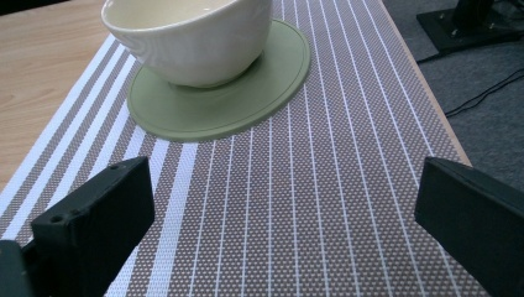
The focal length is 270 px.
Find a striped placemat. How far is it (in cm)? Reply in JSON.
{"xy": [284, 198], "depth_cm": 14.9}
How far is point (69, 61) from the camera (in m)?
0.31
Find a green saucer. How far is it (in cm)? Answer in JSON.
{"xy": [185, 114], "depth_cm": 20.1}
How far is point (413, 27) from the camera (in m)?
1.30
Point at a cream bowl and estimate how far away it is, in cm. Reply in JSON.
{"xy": [195, 40], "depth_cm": 15.4}
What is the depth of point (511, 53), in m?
1.07
